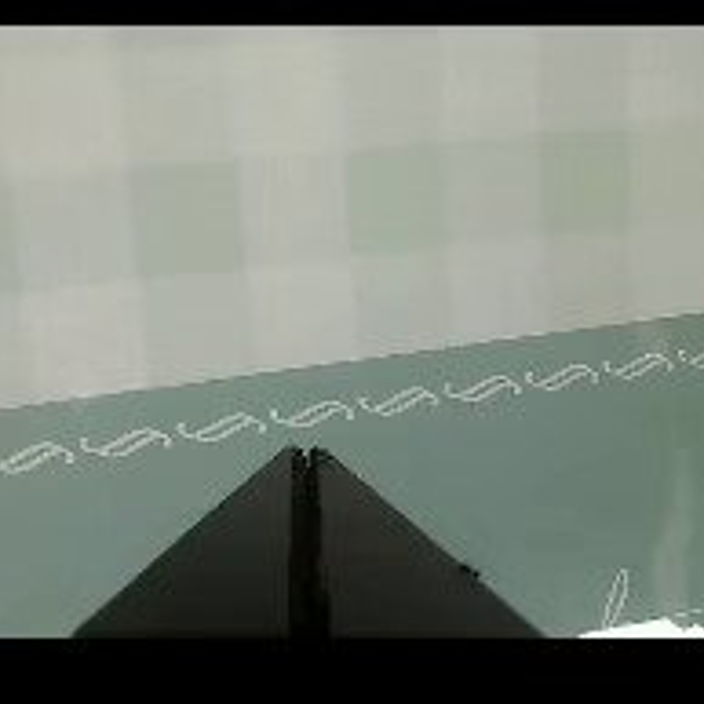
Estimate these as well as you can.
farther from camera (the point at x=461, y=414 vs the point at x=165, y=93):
the point at x=461, y=414
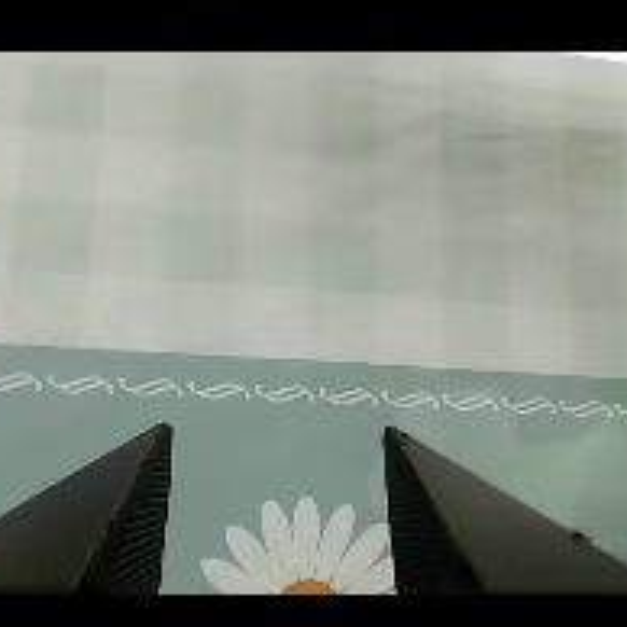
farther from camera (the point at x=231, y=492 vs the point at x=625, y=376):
the point at x=625, y=376
